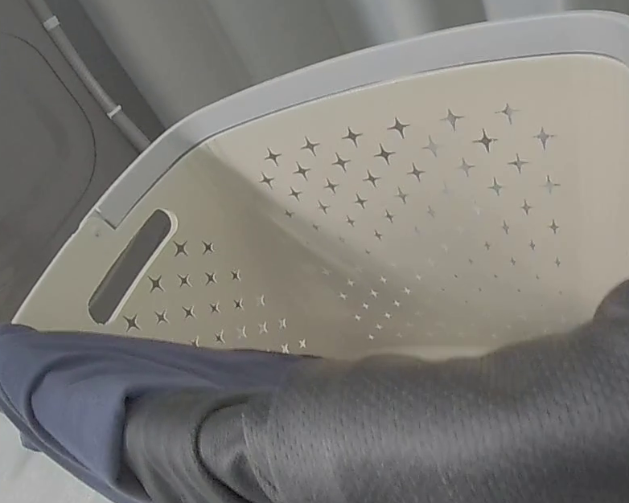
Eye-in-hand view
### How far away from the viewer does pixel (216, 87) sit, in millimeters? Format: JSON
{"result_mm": 737}

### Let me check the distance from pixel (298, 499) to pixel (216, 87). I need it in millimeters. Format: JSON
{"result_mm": 754}

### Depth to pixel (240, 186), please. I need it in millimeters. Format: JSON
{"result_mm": 409}

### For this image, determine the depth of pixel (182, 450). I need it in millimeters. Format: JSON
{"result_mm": 143}

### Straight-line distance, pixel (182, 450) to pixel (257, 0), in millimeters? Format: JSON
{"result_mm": 589}

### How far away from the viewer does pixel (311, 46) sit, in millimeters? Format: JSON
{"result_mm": 613}

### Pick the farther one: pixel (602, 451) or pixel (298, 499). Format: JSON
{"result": "pixel (298, 499)"}

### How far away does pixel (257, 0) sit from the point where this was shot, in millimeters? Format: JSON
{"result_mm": 565}

